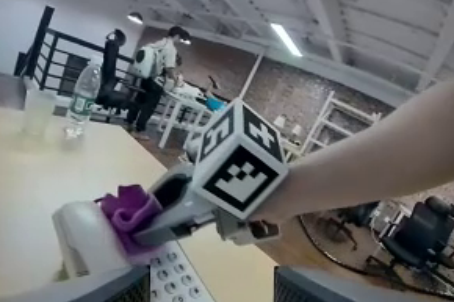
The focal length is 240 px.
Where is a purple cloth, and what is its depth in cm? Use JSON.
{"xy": [133, 210], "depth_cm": 26.0}
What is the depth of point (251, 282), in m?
0.401
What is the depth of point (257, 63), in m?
5.302
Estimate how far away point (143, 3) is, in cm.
536.7
